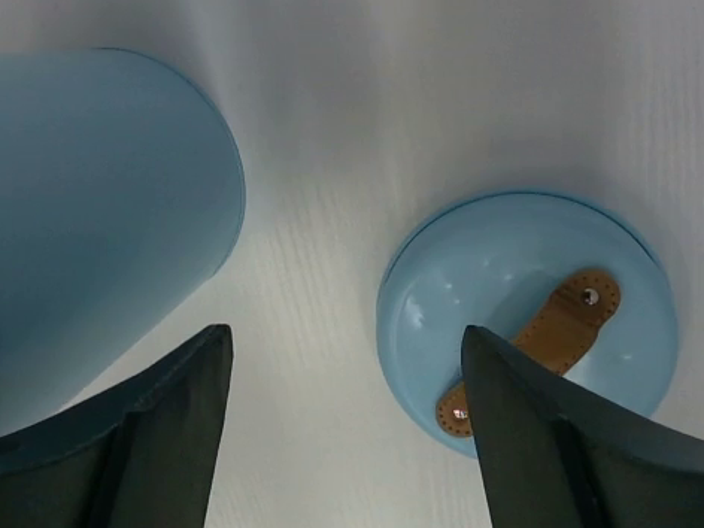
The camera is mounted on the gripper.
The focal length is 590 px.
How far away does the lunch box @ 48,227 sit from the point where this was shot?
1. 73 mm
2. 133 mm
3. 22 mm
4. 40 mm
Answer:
2
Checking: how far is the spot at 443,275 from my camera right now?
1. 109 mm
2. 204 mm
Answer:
2
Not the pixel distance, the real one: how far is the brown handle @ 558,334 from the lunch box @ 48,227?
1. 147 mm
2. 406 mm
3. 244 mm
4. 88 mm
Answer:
1
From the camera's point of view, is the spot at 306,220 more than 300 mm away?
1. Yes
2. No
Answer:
2
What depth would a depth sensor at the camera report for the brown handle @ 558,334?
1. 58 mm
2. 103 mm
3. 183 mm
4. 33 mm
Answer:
3
